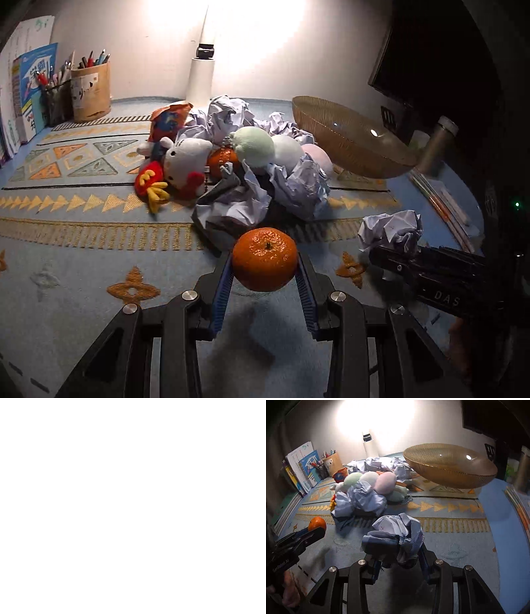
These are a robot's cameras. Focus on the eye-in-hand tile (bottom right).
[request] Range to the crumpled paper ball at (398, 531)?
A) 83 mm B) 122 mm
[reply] A
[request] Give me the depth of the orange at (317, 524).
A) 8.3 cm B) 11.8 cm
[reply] B
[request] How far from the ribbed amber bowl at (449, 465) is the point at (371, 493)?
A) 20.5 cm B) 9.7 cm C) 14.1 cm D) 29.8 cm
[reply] D
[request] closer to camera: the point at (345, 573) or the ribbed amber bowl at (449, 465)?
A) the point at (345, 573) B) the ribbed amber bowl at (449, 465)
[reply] A
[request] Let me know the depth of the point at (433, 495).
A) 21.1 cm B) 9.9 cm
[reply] A
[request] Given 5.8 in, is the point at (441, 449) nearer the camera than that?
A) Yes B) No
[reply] B
